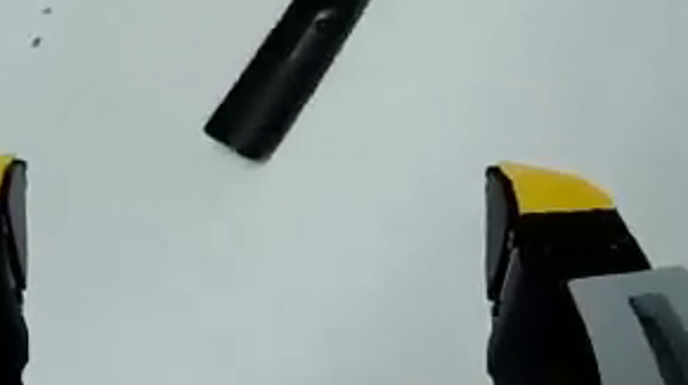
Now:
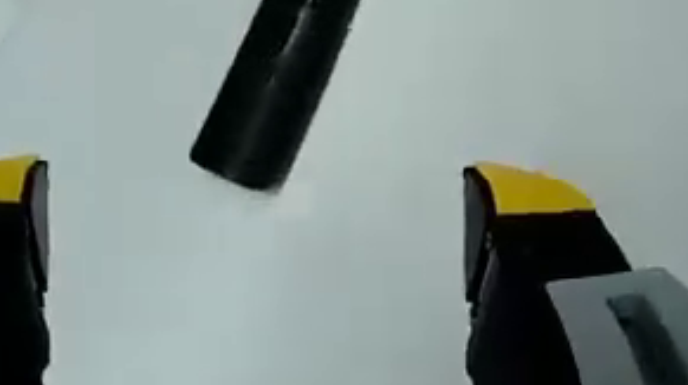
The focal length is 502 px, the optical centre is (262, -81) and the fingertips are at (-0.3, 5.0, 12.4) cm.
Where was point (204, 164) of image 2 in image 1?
[215, 135]
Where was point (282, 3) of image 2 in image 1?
[294, 22]
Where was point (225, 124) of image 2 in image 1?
[236, 106]
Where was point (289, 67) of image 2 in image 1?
[293, 69]
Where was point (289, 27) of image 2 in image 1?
[296, 39]
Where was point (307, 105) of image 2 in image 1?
[300, 101]
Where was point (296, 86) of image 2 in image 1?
[295, 85]
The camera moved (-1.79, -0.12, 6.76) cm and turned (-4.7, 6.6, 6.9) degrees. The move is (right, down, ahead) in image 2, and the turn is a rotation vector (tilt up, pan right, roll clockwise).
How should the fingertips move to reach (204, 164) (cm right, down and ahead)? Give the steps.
Match in image 1: (215, 135)
Lens distortion: large, but it has little effect on this depth
Corrected for the turn = (215, 135) rotated by (4.7, -6.6, -6.9) degrees = (182, 98)
Disparity in y = 98 − 164 = -66 px
Pixels from centre = 98 − (-81) = 179 px
Depth = (focal length × move down − pixels from centre × move ahead) ÷ disparity = (502 × (-0.12) − 179 × 6.76) ÷ (-66) = (-60.24 − 1210.04) ÷ (-66) = -1270.28 ÷ (-66) = 19.2 cm
Right of the camera ≈ -2.4 cm
Down from the camera ≈ 10.3 cm
From the fingertips = (right, down, depth) − fingertips = (-2.4, 10.3, 19.2) − (-0.3, 5.0, 12.4) = (-2.1, 5.3, 6.8) cm
Is that point where the fingertips would close? no
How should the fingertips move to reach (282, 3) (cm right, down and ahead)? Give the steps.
Match in image 1: (294, 22)
Lens distortion: small
Corrected for the turn = (294, 22) rotated by (4.7, -6.6, -6.9) degrees = (246, -21)
Disparity in x = 246 − 282 = -36 px
Pixels from centre = 246 − 262 = -16 px
Depth = (focal length × move right − pixels from centre × move ahead) ÷ disparity = (502 × (-1.79) − (-16) × 6.76) ÷ (-36) = (-898.58 − (-108.16)) ÷ (-36) = -790.42 ÷ (-36) = 22.0 cm
Right of the camera = (x − centre x) × depth ÷ focal length = (282 − 262) × 22.0 ÷ 502 = 0.9 cm
Down from the camera = (y − centre y) × depth ÷ focal length = (3 − (-81)) × 22.0 ÷ 502 = 3.7 cm
From the fingertips = (right, down, depth) − fingertips = (0.9, 3.7, 22.0) − (-0.3, 5.0, 12.4) = (1.2, -1.3, 9.6) cm
Is that point where the fingertips would close? no
